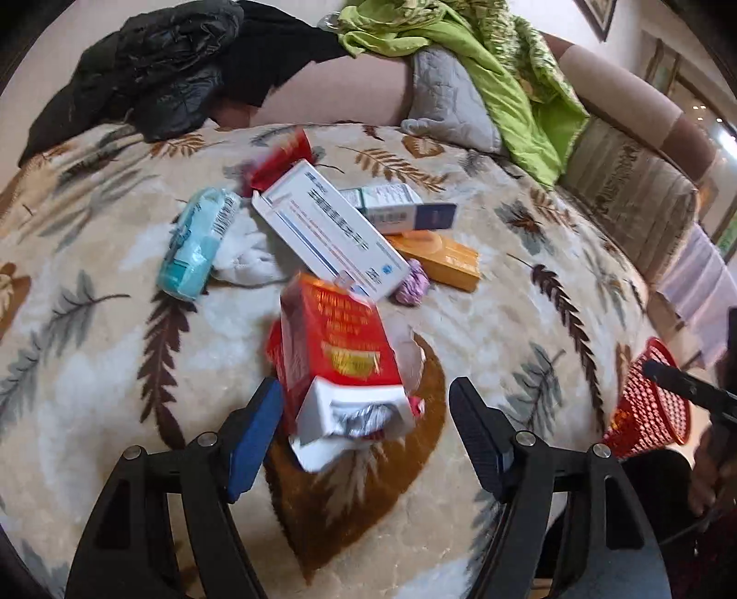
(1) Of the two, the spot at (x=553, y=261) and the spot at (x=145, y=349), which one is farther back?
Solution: the spot at (x=553, y=261)
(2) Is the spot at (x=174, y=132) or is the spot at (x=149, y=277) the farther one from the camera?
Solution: the spot at (x=174, y=132)
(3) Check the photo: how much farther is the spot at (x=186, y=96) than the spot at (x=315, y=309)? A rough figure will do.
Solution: 17cm
